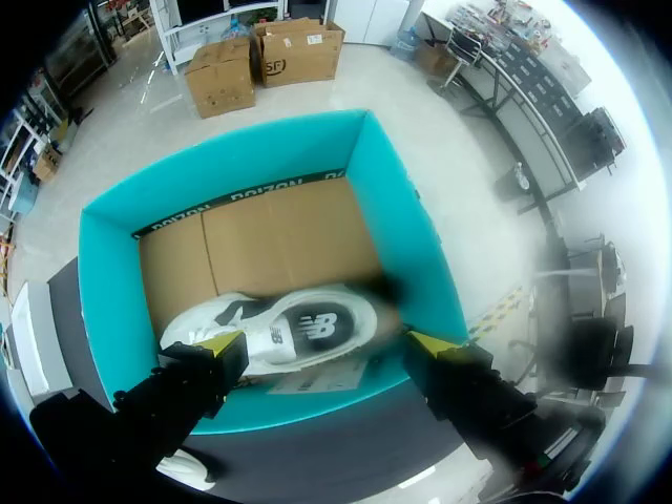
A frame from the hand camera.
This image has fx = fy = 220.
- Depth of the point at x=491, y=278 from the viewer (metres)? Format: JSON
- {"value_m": 1.281}
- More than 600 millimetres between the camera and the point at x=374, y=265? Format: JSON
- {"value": false}
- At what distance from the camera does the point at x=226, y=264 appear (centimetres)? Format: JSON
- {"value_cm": 31.4}
